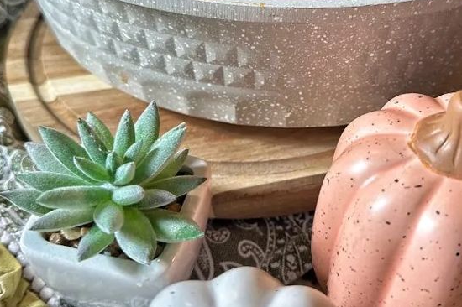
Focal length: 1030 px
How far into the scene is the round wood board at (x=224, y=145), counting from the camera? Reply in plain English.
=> 44.8 cm or so.
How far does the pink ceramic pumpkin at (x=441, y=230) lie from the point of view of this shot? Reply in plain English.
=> I'd say 33.5 cm.
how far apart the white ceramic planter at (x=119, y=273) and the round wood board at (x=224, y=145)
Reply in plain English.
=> Close to 10.4 cm.
